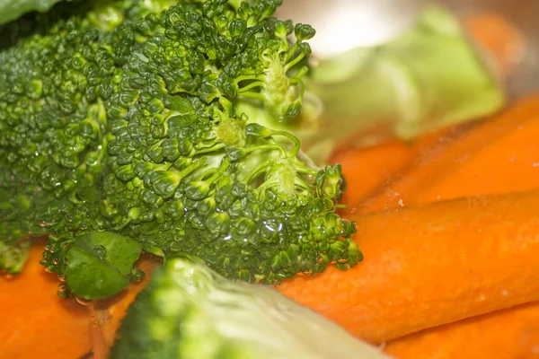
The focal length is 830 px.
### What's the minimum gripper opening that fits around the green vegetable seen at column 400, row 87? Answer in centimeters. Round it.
2

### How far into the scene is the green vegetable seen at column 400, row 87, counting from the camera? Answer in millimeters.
175

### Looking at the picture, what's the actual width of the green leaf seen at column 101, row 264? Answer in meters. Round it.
0.01

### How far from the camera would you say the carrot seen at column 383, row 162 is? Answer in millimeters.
171

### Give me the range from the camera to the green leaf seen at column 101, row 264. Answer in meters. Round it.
0.14

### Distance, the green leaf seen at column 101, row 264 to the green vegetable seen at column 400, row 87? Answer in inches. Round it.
3

